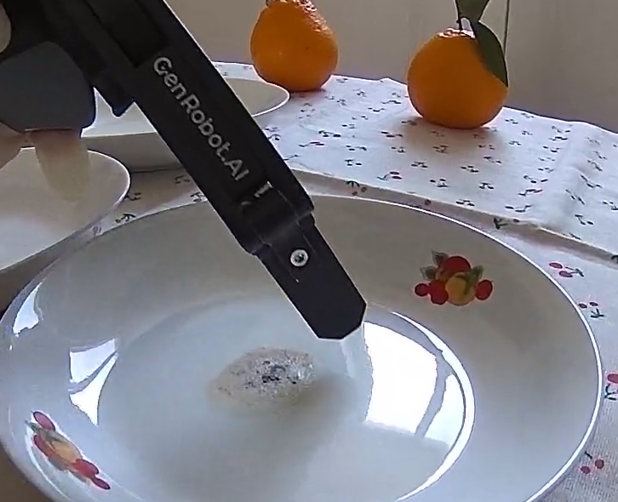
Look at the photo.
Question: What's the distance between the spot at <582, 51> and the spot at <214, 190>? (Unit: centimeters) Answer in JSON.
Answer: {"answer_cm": 105.5}

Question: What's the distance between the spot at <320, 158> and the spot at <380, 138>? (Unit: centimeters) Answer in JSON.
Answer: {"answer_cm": 7.0}

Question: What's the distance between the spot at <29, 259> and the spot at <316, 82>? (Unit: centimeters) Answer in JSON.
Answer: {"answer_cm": 41.2}

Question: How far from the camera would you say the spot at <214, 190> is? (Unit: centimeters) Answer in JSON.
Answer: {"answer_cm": 15.3}

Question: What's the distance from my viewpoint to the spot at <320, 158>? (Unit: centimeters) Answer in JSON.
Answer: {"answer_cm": 41.4}

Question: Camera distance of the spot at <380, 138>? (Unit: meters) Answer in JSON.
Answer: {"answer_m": 0.462}

